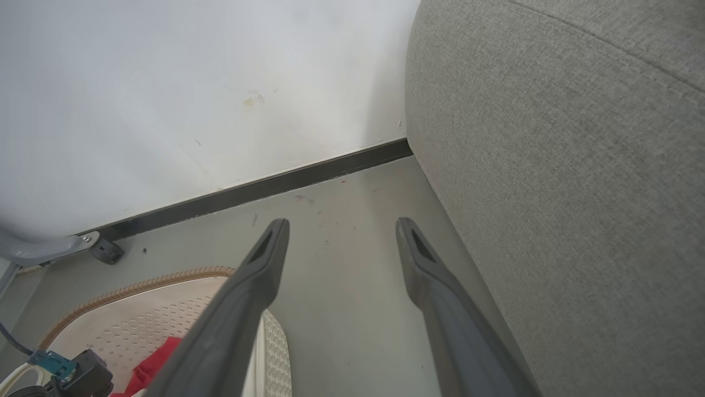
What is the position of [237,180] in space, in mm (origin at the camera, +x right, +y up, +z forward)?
(-240, 80, 549)

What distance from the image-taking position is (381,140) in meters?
0.53

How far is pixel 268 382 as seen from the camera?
238mm

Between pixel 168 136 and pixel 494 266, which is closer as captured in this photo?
pixel 494 266

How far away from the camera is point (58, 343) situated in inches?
12.22

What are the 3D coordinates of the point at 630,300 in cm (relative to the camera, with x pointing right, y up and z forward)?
(13.0, -3.8, 12.0)

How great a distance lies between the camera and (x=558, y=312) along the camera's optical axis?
0.17 meters

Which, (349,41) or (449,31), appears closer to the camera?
(449,31)

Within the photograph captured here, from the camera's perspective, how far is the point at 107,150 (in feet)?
1.50

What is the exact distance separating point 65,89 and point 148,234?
1.080 feet

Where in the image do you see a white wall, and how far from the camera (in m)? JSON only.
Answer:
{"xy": [165, 82], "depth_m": 0.393}

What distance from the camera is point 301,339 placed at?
403mm

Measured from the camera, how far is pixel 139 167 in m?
0.49

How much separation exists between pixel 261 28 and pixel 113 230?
1.833 feet

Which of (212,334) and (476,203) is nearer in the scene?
(212,334)

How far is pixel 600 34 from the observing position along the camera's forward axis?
13.1 centimetres

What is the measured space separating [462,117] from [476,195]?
7.1 centimetres

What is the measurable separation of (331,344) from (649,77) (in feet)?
1.33
